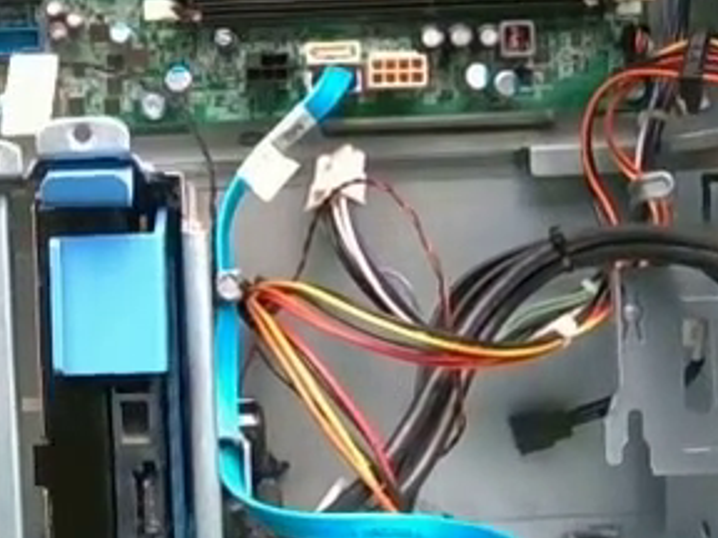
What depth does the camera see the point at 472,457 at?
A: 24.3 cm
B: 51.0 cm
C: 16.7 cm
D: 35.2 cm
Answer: D
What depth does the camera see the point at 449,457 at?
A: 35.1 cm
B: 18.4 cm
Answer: A
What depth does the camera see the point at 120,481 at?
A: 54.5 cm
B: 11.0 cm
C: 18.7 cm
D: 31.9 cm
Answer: C
